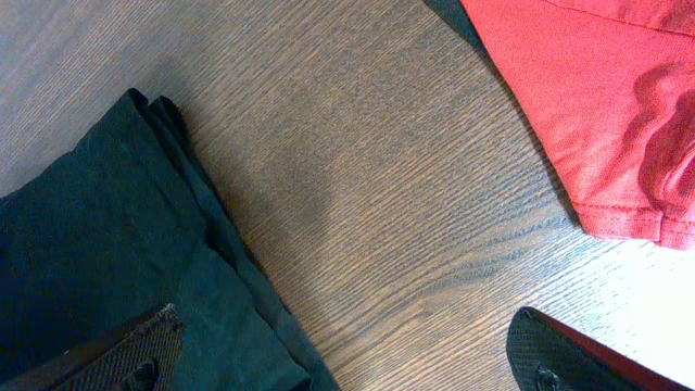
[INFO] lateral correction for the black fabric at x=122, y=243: Left.
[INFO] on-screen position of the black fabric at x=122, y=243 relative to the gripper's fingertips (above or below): Above.
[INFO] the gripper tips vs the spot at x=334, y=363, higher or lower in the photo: Higher.
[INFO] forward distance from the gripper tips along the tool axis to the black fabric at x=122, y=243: 15.1cm.
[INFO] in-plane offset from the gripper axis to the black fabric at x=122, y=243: Left 16.8cm, down 7.2cm.
